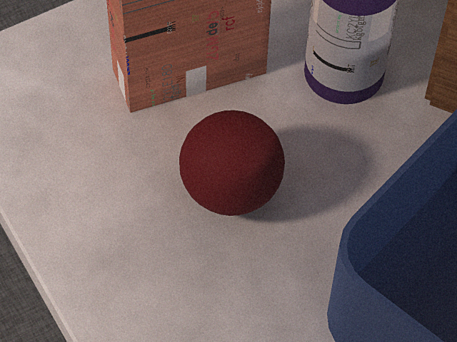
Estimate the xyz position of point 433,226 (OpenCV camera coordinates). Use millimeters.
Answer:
(132, 35, 872)

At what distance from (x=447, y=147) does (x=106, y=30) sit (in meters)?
0.26

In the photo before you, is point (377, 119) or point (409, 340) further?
point (377, 119)

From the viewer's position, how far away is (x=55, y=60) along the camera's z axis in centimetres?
94.0

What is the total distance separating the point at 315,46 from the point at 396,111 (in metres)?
0.08

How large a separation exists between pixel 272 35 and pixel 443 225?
0.616 feet

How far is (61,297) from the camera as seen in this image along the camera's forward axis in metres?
0.84

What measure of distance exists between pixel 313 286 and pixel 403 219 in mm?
72

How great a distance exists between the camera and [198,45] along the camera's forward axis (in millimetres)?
882

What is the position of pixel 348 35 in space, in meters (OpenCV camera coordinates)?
(0.076, -0.086, 0.862)

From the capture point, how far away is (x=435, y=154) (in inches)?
32.52

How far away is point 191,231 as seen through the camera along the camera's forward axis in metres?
0.87

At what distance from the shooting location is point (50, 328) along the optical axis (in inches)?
65.73

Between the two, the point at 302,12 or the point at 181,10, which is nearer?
the point at 181,10

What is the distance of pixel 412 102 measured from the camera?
92.7 cm

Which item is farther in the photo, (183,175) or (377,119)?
(377,119)

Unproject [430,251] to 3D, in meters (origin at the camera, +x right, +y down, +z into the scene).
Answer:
(0.128, 0.051, 0.862)

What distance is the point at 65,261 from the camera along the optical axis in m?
0.86

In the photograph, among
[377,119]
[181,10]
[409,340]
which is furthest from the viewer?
[377,119]

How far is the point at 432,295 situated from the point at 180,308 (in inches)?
6.17

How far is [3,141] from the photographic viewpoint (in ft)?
2.97

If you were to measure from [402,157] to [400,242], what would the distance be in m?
0.07

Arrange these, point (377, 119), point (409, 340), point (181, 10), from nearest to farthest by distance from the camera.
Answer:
point (409, 340), point (181, 10), point (377, 119)
